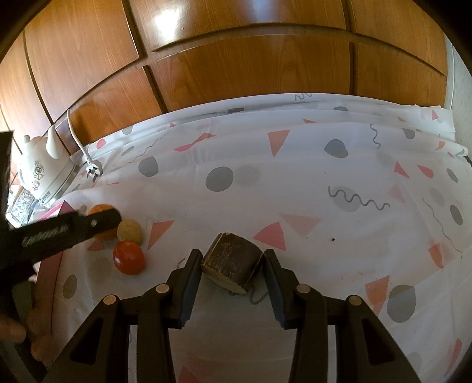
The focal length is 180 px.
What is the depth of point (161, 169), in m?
0.211
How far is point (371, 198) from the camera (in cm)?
13.3
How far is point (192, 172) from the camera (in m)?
0.202
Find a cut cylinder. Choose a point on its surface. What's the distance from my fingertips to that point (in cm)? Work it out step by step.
Where the fingertips would meet: pixel (232, 255), depth ≈ 12.9 cm
Cut cylinder: pixel (232, 261), depth ≈ 9.7 cm
Forward = object depth − fingertip depth = 9.7 − 12.9 = -3.2 cm
Right of the fingertips ≈ -0.1 cm
Down from the fingertips ≈ -0.6 cm
Total distance = √(forward² + right² + down²) = √((-3.2)² + (-0.1)² + (-0.6)²) = 3.3 cm
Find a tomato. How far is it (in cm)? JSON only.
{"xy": [128, 255], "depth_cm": 12.1}
